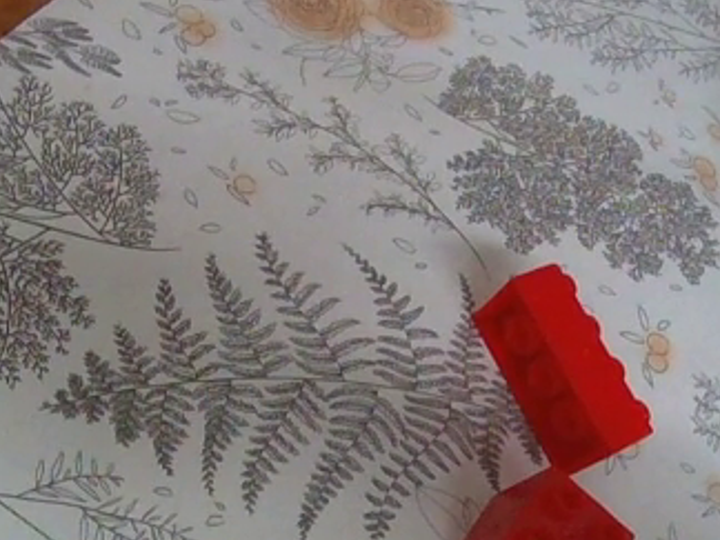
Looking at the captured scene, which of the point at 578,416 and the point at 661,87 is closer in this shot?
the point at 578,416

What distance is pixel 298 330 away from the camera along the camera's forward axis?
0.915ft

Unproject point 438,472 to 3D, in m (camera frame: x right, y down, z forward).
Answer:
(0.025, 0.065, 0.271)

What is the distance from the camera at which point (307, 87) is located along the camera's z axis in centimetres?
32.7

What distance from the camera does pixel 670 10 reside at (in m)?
0.420

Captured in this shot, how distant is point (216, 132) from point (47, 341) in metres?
0.095

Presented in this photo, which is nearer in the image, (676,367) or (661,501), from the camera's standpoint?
(661,501)

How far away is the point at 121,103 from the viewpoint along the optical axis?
0.975 ft

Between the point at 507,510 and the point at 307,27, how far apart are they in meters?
0.197

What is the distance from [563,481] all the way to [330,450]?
0.233 feet

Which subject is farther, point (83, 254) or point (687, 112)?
point (687, 112)

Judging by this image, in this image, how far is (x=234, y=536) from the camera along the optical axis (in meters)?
0.242

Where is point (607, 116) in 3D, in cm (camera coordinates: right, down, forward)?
(10.5, -6.4, 37.2)

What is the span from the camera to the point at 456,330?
298 mm

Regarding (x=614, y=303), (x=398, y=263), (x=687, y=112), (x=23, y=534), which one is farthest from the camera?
(x=687, y=112)

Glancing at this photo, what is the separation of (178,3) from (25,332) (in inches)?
5.52

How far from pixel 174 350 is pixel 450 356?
0.092m

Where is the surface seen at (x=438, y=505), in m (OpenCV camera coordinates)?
(0.025, 0.074, 0.266)

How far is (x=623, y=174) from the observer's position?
360 millimetres

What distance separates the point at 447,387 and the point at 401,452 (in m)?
0.029

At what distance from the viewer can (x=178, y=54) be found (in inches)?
12.39

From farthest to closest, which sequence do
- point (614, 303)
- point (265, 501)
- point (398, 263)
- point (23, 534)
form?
point (614, 303)
point (398, 263)
point (265, 501)
point (23, 534)

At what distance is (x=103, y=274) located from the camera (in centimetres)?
26.7
